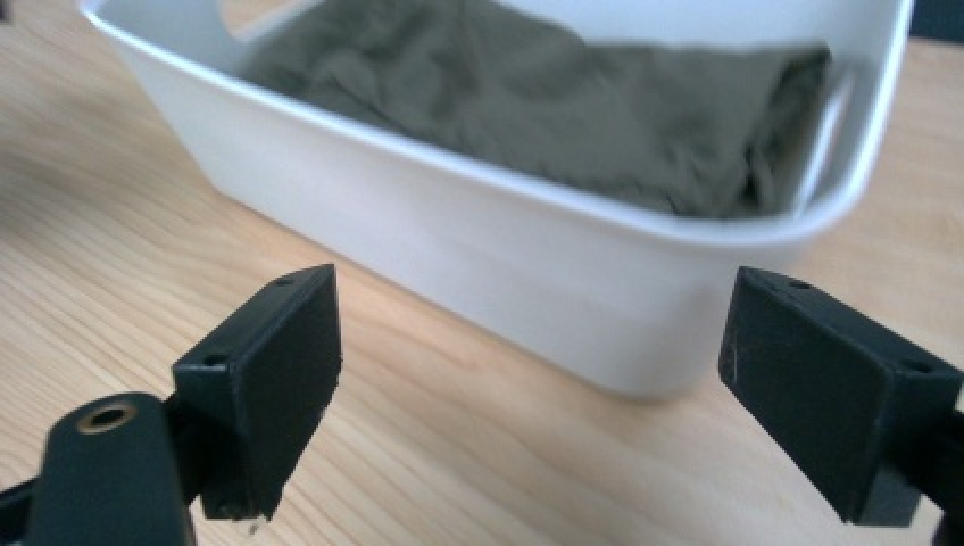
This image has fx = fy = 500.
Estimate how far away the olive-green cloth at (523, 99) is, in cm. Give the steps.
True size ≈ 25.1 cm
Edge pixels: (249, 64), (795, 135)
Size in the image = sqrt((795 - 249)^2 + (135 - 64)^2) = 551 px
Depth = focal length * true size / size in the image = 500 * 25.1 / 551 = 22.8 cm
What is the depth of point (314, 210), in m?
0.20
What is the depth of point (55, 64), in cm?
36.8
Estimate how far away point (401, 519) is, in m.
0.16
